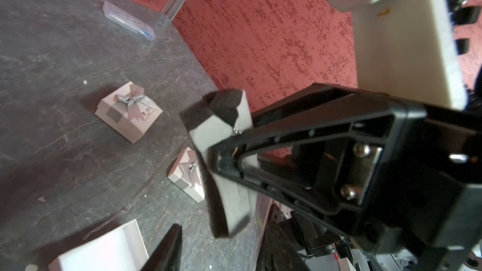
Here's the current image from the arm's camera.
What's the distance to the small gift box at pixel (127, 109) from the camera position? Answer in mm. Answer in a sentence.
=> The picture puts the small gift box at pixel (127, 109) at a depth of 284 mm.
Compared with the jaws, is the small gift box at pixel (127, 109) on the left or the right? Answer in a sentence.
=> With respect to the fingers, the small gift box at pixel (127, 109) is located on the left.
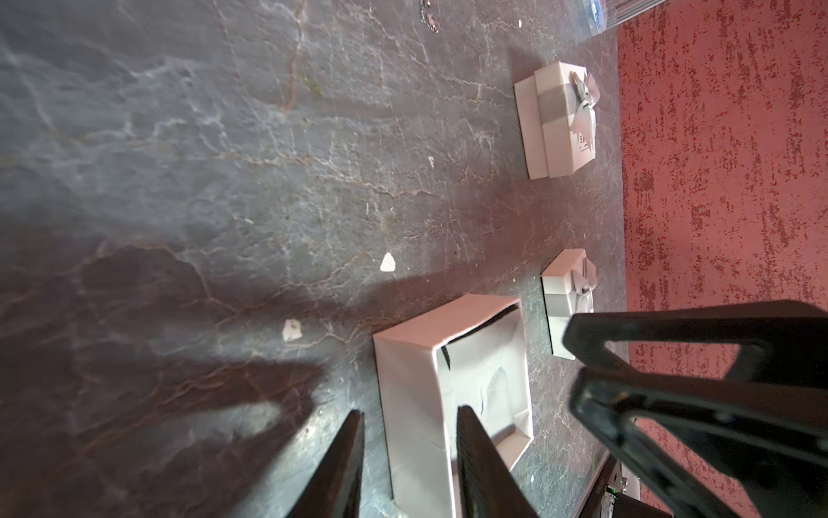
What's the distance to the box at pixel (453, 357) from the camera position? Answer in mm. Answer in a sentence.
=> The picture puts the box at pixel (453, 357) at a depth of 118 mm.
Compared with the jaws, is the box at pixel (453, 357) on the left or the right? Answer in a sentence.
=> With respect to the fingers, the box at pixel (453, 357) is located on the right.
